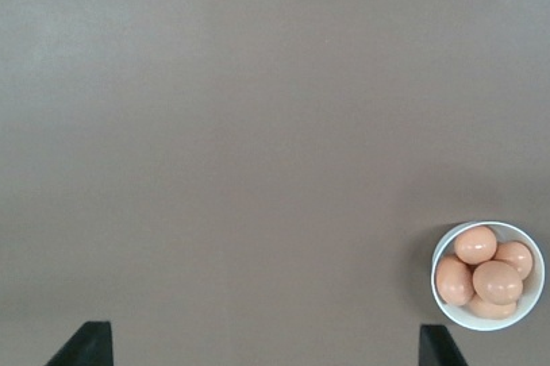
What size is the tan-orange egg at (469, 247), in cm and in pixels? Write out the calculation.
Actual span ≈ 4.4 cm
Edges: (455, 253), (494, 238)
Span in the image = √((494 − 455)² + (253 − 238)²) = 42 px
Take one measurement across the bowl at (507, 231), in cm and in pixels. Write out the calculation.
Actual span ≈ 11.4 cm
Edges: (487, 220), (487, 330)
Span in the image = 330 − 220 = 110 px
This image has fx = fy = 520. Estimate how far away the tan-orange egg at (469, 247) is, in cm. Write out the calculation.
Distance = focal length × actual span / span in the image = 520 × 4.4 / 42 = 54.5 cm
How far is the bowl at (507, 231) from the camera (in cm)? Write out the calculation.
Distance = focal length × actual span / span in the image = 520 × 11.4 / 110 = 53.9 cm
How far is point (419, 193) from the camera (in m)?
0.57
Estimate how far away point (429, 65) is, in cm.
55.8
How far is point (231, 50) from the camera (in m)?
0.56
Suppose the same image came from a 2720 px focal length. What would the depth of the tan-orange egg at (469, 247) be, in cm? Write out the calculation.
Distance = focal length × actual span / span in the image = 2720 × 4.4 / 42 = 285.0 cm
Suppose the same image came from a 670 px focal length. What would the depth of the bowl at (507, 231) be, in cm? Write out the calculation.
Distance = focal length × actual span / span in the image = 670 × 11.4 / 110 = 69.4 cm
